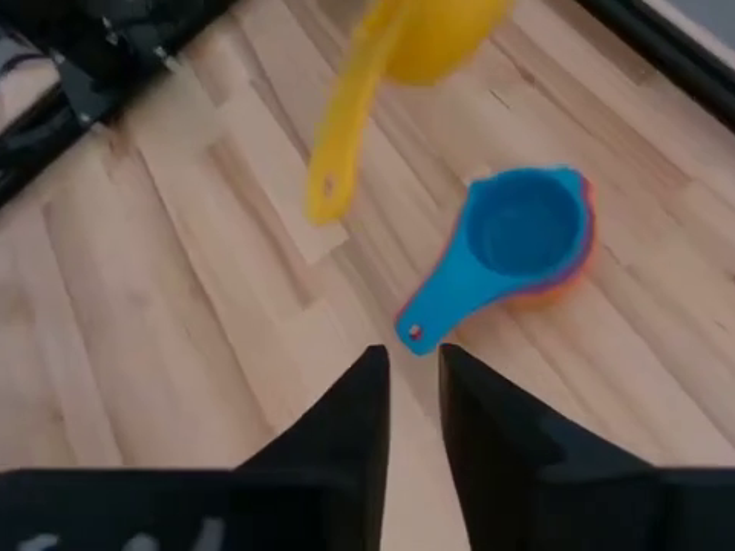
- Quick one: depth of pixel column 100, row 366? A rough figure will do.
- About 46 centimetres
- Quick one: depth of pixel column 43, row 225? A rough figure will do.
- About 53 centimetres
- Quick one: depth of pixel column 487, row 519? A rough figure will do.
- About 8 centimetres
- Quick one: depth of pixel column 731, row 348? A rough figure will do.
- About 30 centimetres
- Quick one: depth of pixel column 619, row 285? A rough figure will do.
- About 33 centimetres
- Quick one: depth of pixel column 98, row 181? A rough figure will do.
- About 52 centimetres
